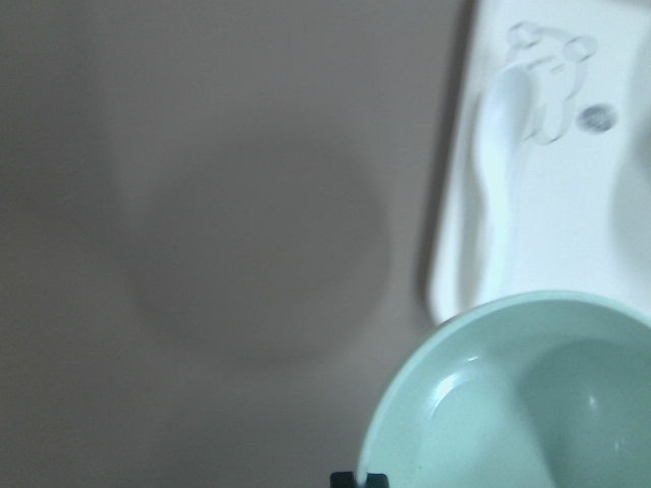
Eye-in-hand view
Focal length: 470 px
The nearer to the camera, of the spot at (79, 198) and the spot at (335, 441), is the spot at (79, 198).
